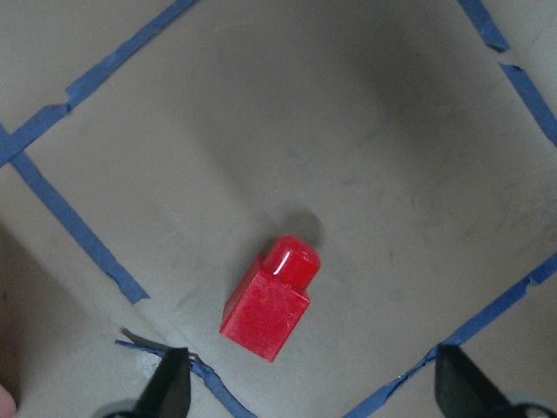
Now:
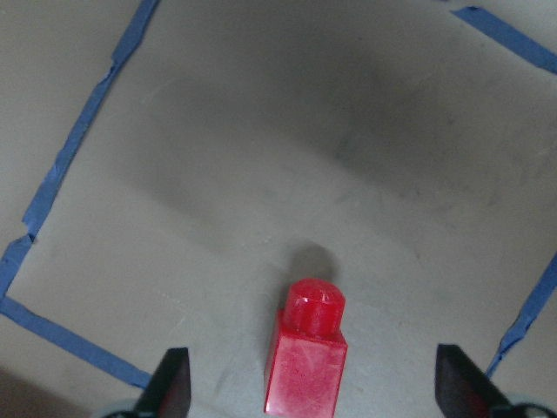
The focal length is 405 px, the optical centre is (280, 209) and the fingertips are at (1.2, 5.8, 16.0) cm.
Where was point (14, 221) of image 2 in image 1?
[58, 88]
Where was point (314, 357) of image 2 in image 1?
[280, 301]
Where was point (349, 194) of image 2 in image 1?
[356, 181]
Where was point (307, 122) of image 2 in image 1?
[346, 106]
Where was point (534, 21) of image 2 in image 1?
out of view
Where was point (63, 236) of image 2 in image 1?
[96, 118]
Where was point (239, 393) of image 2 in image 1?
[198, 315]
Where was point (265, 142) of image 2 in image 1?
[305, 109]
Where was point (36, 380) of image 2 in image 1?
[21, 238]
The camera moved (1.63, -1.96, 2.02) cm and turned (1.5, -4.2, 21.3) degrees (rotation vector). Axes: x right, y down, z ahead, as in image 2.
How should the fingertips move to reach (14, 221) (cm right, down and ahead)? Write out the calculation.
Match in image 1: (58, 88)
Lens distortion: small
With the camera's turn undone = (58, 88) rotated by (-1.5, 4.2, -21.3) degrees = (70, 183)
Shift in x = 70 - 14 = 56 px
Pixels from centre = 70 - 280 = -210 px
Depth = (focal length * move right - pixels from centre * move ahead) / shift = (405 * 1.63 - (-210) * 2.02) / 56 = (660.15 - (-424.2)) / 56 = 1084.35 / 56 = 19.4 cm
Right of the camera = (x - centre x) * depth / focal length = (14 - 280) * 19.4 / 405 = -12.7 cm
Down from the camera = (y - centre y) * depth / focal length = (221 - 209) * 19.4 / 405 = 0.6 cm
Offset = (right, down, depth) - fingertips = (-12.7, 0.6, 19.4) - (1.2, 5.8, 16.0) = (-13.9, -5.2, 3.4) cm
Would the fingertips close on that exact spot? no
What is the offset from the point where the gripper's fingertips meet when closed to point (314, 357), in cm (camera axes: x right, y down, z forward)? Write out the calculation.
Match in image 1: (280, 301)
Lens distortion: small
With the camera's turn undone = (280, 301) rotated by (-1.5, 4.2, -21.3) degrees = (345, 301)
Shift in y = 301 - 357 = -56 px
Pixels from centre = 301 - 209 = 92 px
Depth = (focal length * move down - pixels from centre * move ahead) / shift = (405 * (-1.96) - 92 * 2.02) / (-56) = (-793.8 - 185.84) / (-56) = -979.64 / (-56) = 17.5 cm
Right of the camera = (x - centre x) * depth / focal length = (314 - 280) * 17.5 / 405 = 1.5 cm
Down from the camera = (y - centre y) * depth / focal length = (357 - 209) * 17.5 / 405 = 6.4 cm
Offset = (right, down, depth) - fingertips = (1.5, 6.4, 17.5) - (1.2, 5.8, 16.0) = (0.3, 0.6, 1.5) cm
Would the fingertips close on that exact spot? maybe
